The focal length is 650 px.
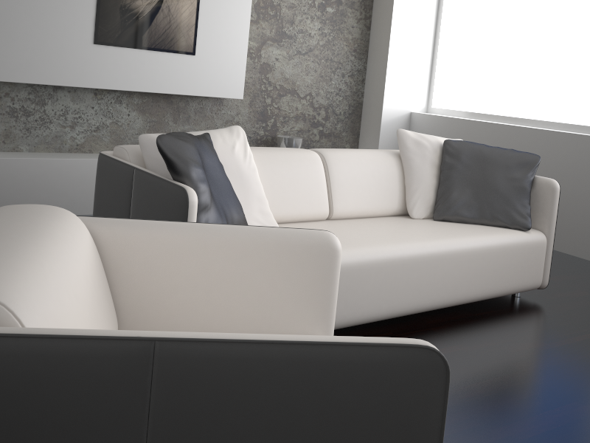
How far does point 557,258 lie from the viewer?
15.1 feet

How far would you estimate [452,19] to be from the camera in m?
6.02

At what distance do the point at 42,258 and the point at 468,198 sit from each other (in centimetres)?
273

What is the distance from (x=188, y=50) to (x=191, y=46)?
40mm

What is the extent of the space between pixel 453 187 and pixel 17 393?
2.93 m

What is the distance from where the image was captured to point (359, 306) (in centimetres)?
276

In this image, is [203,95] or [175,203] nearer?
[175,203]

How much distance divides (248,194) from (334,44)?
10.5 feet

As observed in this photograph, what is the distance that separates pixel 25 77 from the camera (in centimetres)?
407

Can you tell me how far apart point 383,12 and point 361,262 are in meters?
3.66

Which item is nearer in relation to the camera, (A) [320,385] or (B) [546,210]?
(A) [320,385]

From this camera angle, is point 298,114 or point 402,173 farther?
point 298,114

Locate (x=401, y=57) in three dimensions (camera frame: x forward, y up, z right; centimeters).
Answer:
(577, 149, 97)

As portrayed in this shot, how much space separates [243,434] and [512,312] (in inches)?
103

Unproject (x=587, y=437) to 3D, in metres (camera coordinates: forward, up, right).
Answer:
(2.21, -0.69, 0.94)

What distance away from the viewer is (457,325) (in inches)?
122

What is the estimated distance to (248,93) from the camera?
5308 millimetres

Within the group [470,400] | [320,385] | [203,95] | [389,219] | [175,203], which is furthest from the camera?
[203,95]

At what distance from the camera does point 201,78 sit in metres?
4.74

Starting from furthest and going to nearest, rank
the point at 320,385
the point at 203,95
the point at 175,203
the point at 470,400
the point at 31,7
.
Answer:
the point at 203,95, the point at 31,7, the point at 470,400, the point at 175,203, the point at 320,385

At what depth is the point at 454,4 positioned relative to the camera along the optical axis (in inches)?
236

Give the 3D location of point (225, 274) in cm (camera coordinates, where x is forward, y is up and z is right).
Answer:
(170, -13, -18)

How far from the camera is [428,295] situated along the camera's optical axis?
3008 mm
